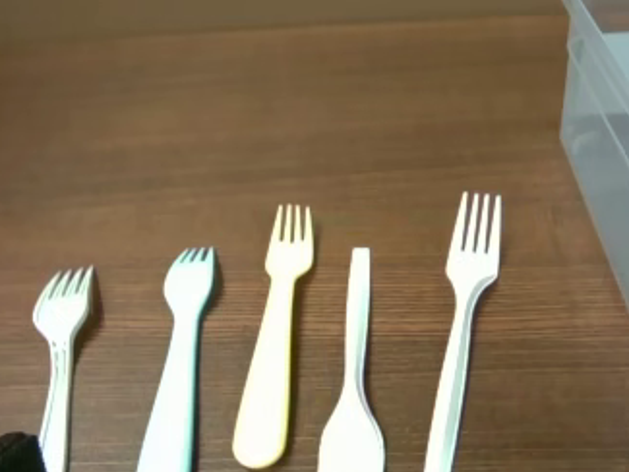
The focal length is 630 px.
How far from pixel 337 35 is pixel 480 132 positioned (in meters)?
0.209

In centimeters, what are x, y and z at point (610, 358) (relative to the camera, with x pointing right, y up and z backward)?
(13.6, -5.6, -28.0)

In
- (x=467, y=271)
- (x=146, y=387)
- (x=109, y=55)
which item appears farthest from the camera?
(x=109, y=55)

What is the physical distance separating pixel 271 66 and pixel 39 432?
0.363 m

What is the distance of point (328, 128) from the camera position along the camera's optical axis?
460 millimetres

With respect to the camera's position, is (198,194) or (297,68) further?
(297,68)

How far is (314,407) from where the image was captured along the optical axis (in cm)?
28.0

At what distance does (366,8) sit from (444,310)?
1.234 ft

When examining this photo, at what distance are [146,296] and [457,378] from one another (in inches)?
6.78

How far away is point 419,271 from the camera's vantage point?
1.104 ft

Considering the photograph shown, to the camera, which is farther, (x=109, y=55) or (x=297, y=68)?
(x=109, y=55)

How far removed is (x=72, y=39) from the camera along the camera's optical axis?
64.1 centimetres

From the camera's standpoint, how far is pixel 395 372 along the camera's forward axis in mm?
289

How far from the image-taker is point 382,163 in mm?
418

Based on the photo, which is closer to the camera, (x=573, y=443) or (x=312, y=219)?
(x=573, y=443)

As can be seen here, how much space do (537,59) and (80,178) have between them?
367 millimetres

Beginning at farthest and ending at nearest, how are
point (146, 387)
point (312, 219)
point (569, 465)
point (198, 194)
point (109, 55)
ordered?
point (109, 55), point (198, 194), point (312, 219), point (146, 387), point (569, 465)

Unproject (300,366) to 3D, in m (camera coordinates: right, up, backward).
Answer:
(-0.006, -0.062, -0.298)

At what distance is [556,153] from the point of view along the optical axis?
1.330 ft

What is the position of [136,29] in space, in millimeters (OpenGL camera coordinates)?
(-175, 203, -630)

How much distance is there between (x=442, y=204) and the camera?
37.8cm

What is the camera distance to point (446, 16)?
59.0 centimetres

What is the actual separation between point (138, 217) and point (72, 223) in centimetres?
4.3
